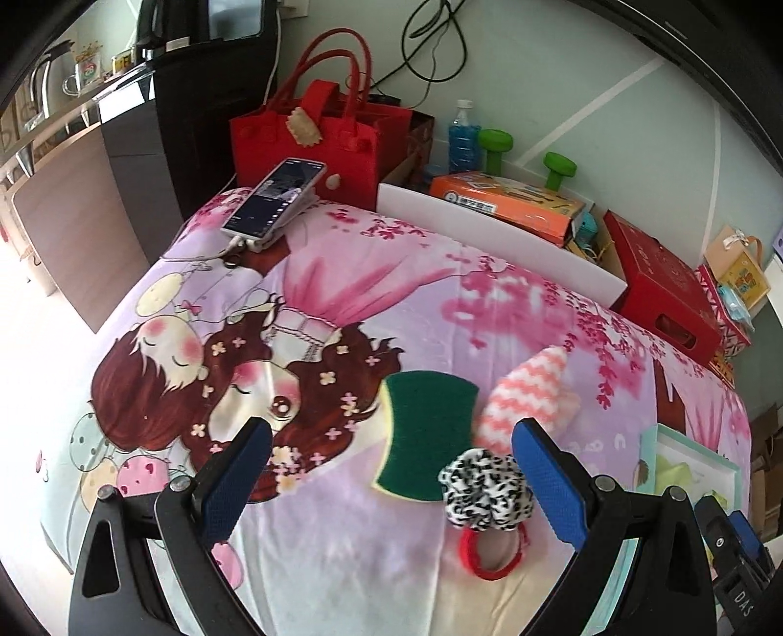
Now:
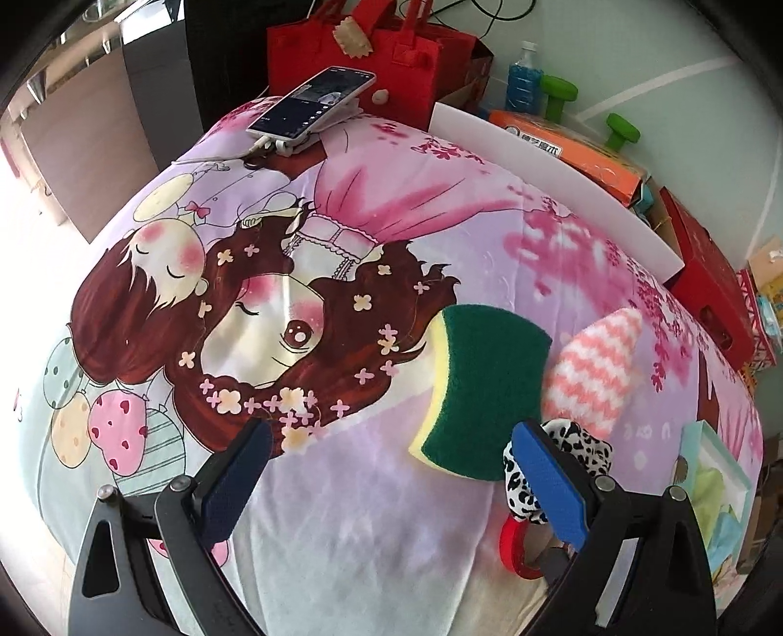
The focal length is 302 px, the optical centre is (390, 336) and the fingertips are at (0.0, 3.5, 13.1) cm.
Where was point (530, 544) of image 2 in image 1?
[486, 551]
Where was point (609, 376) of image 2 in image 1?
[533, 408]
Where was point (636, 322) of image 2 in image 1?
[559, 358]
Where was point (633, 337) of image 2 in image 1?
[556, 371]
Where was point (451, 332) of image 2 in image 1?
[393, 395]
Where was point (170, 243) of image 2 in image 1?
[172, 337]
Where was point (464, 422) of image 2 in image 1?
[411, 460]
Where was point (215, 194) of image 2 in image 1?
[203, 293]
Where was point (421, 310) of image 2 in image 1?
[373, 379]
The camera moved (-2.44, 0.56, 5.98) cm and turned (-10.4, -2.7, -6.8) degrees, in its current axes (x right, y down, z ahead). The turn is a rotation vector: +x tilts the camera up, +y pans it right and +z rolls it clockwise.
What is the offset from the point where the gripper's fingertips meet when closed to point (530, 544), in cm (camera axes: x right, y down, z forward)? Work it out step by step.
Match in image 1: (486, 551)
Lens distortion: too large to triangulate
Depth ≈ 14.6 cm
Right of the camera ≈ 9.2 cm
Down from the camera ≈ 13.5 cm
From the fingertips = (right, down, depth) - fingertips = (9.2, 13.5, 14.6) - (0.0, 3.5, 13.1) = (9.2, 10.0, 1.5) cm
Between the fingers? no
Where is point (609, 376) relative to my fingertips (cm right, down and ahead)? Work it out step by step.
Match in image 1: (533, 408)
Lens distortion: too large to triangulate
Depth ≈ 15.9 cm
Right of the camera ≈ 14.4 cm
Down from the camera ≈ 2.6 cm
From the fingertips = (right, down, depth) - fingertips = (14.4, 2.6, 15.9) - (0.0, 3.5, 13.1) = (14.4, -0.9, 2.8) cm
Between the fingers? no
